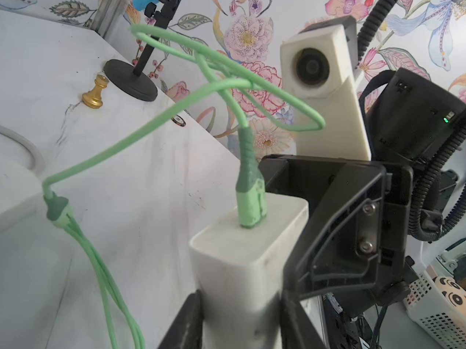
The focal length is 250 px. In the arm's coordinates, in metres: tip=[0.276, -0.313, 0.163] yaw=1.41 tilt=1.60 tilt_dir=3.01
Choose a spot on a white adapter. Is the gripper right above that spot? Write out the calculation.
White adapter: at (236, 258)
Where the gripper would land: (243, 307)
Gap right in the picture ≈ -0.020 m
Gap up in the picture ≈ -0.007 m (as if seen from straight overhead; perspective puts the point's pixel above the landing spot)
Picture right, in the arm's axes = (cos(yaw), sin(yaw)) = (cos(1.41), sin(1.41)) = (0.160, 0.987)
Picture up, in the arm's axes = (-sin(yaw), cos(yaw)) = (-0.987, 0.160)
Move = gap right × picture right + gap up × picture up = -0.020 × (0.160, 0.987) + (-0.007) × (-0.987, 0.160) = (0.004, -0.021) m
New position = tip + move = (0.276, -0.313) + (0.004, -0.021) = (0.280, -0.334) m
Distance to move = √(0.004² + (-0.021)²) = 0.021 m
Lined up (within 0.02 m)? 0.021 ≥ 0.02, so no
